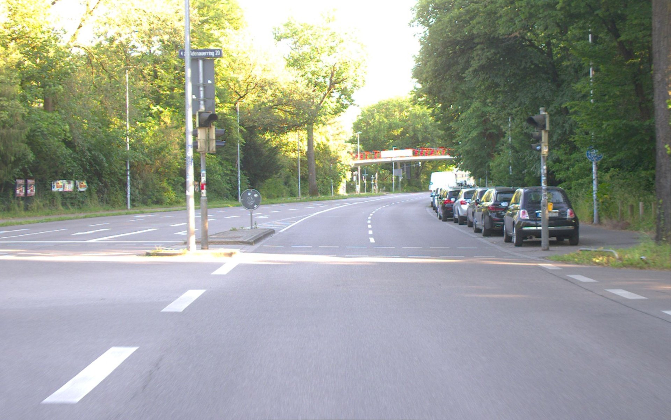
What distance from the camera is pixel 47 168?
60.8 meters

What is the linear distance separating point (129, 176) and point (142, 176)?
4.53ft

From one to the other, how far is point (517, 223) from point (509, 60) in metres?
25.7

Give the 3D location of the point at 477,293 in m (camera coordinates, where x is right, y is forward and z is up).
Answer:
(2.03, 16.87, -1.22)

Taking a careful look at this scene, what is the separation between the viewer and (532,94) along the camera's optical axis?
5312 cm

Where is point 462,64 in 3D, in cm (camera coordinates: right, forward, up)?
(587, 5429, 636)

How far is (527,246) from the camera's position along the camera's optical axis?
1130 inches

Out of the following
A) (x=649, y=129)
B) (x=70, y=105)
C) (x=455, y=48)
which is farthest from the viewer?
(x=70, y=105)

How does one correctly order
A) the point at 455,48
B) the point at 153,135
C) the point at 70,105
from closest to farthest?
the point at 455,48
the point at 70,105
the point at 153,135

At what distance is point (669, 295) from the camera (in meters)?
16.3

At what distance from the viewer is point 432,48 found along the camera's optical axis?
179 ft

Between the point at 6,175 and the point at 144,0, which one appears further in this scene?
the point at 144,0

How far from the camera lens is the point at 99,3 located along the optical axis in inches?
2675

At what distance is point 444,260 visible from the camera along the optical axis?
23.6 m

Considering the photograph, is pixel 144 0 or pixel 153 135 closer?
pixel 144 0

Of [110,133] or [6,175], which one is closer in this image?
[6,175]

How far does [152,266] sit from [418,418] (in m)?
13.9

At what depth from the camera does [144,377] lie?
31.5ft

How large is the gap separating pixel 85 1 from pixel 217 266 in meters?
49.7

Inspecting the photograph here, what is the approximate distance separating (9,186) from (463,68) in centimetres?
2480

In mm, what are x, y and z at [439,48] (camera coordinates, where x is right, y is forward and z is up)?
(4805, 54114, 7041)

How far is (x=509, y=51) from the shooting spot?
57206mm

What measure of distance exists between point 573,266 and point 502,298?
6339 mm
